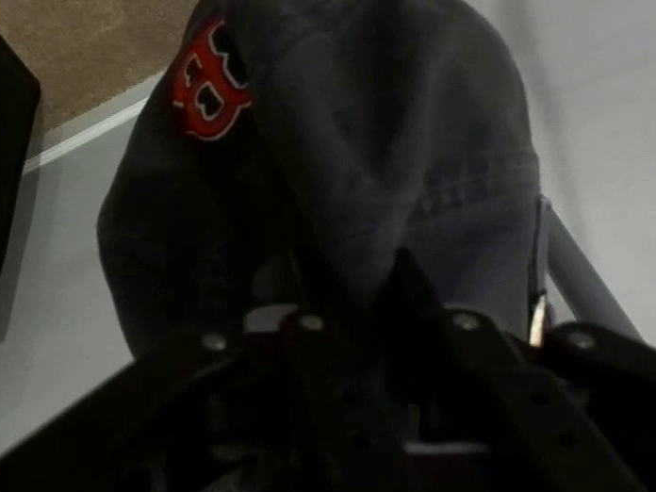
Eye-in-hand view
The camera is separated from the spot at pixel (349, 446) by 0.09m.
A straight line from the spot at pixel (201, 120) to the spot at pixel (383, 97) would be 0.05m long.
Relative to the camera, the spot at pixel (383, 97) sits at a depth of 0.18m.
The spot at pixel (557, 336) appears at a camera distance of 0.13m.
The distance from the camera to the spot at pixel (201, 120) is 0.19m.
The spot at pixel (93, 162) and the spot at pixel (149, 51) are 0.23m apart.
